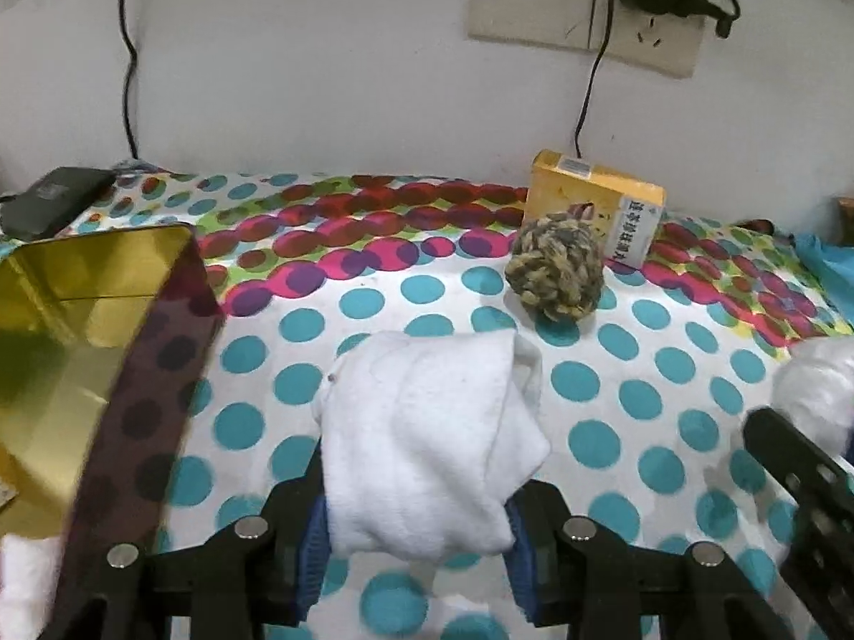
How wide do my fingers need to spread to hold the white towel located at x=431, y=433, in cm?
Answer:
4.9 cm
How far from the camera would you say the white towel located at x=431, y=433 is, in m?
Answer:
0.087 m
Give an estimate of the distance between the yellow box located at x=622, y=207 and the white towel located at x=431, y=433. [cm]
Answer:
21.7 cm
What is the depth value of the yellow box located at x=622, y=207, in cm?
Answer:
24.0 cm
